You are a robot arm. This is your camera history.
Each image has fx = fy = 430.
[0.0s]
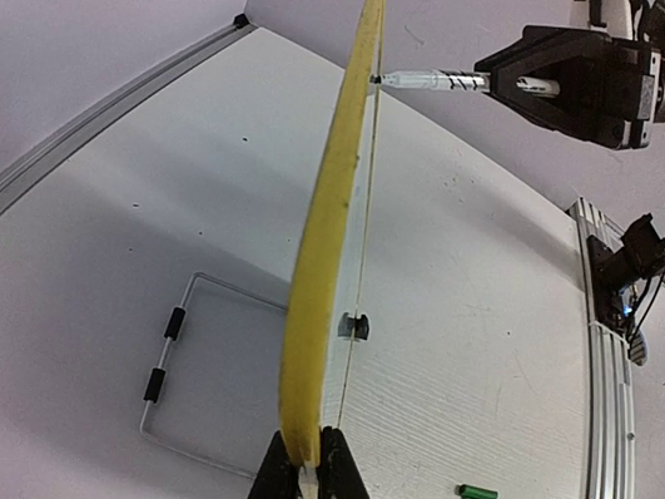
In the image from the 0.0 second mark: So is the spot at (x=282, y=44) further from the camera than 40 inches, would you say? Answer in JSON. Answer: {"value": false}
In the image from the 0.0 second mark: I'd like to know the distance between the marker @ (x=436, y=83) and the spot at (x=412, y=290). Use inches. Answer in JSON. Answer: {"value_in": 12.2}
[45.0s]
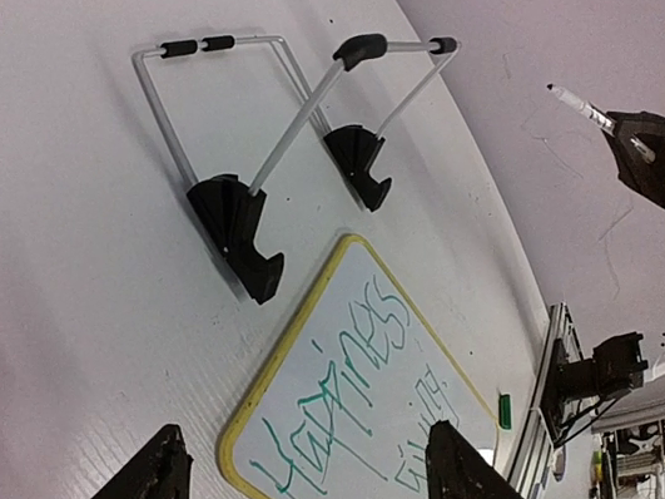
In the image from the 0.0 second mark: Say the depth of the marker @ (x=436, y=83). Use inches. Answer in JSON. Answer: {"value_in": 7.6}
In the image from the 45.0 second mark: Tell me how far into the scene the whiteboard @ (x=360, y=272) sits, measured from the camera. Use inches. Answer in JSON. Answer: {"value_in": 12.9}
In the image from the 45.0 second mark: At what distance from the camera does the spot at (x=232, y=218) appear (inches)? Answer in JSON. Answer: {"value_in": 8.7}
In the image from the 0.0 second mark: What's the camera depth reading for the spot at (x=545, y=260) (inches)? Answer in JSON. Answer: {"value_in": 24.3}
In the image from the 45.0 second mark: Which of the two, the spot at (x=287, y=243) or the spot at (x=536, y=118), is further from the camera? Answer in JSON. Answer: {"value": "spot at (x=536, y=118)"}
